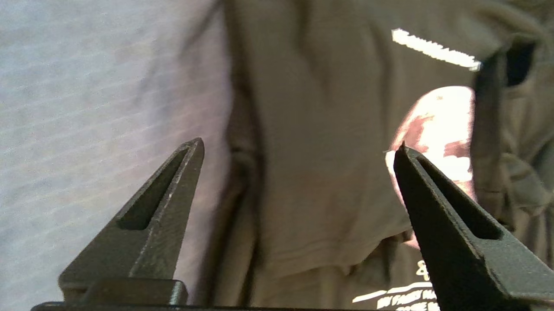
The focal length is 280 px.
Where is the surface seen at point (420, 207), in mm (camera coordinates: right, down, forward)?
(50, 16, 96)

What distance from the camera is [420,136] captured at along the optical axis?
0.214 m

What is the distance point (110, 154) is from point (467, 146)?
257 mm

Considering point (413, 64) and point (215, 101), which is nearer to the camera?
point (215, 101)

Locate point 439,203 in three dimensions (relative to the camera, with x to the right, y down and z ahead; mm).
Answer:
(50, 13, 86)

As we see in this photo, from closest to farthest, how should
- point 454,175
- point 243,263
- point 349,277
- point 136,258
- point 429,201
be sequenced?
point 136,258 < point 429,201 < point 243,263 < point 349,277 < point 454,175

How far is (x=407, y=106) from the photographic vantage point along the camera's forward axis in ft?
0.662

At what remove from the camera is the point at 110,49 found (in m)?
0.116

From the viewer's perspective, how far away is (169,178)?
9.7cm

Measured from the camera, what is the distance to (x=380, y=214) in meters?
0.188

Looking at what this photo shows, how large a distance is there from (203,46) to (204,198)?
74mm

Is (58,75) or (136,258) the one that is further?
(58,75)

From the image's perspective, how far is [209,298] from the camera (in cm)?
14.5

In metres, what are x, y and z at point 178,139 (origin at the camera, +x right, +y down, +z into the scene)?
(-0.048, -0.010, 0.135)

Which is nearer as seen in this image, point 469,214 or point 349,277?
point 469,214

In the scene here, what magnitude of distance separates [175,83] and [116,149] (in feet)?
0.130

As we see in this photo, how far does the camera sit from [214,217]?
0.479ft

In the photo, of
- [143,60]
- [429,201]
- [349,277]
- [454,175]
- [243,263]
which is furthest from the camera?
[454,175]

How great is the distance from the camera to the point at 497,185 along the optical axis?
0.229 meters

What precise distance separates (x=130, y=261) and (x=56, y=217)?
0.251ft

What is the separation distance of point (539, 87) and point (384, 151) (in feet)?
0.660

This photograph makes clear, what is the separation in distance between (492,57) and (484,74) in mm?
14

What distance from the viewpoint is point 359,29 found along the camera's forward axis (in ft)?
0.556
